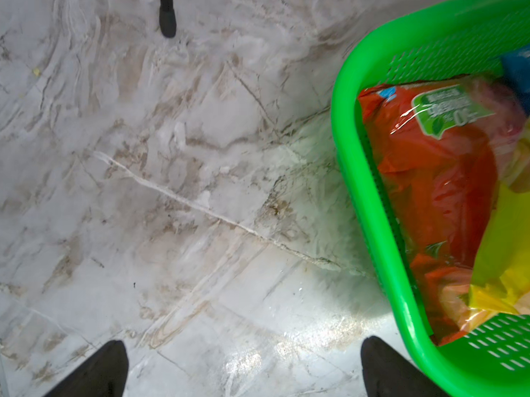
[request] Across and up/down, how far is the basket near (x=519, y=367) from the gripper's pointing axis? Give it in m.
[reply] It's 0.199 meters right and 0.083 meters down in the gripper's frame.
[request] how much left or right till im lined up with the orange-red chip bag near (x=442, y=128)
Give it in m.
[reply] From here, 0.157 meters right.
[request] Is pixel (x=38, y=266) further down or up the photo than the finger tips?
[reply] In the photo, pixel (x=38, y=266) appears further up.
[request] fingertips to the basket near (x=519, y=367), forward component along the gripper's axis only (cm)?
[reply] 4.6 centimeters in the pointing direction.
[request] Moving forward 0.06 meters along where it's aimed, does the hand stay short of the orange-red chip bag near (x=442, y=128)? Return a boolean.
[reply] true
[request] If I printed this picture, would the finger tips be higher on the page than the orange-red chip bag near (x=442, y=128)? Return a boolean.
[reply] False.
